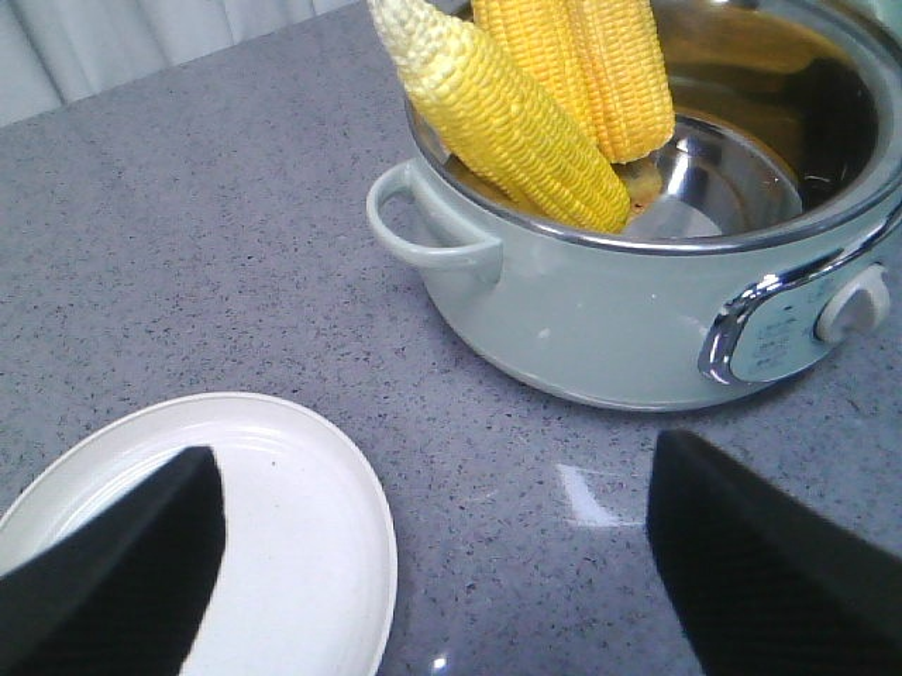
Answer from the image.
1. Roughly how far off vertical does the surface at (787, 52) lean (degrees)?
14°
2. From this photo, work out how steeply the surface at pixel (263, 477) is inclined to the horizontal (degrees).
7°
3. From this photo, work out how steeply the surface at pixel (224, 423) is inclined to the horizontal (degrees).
36°
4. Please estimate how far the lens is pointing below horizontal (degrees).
53°
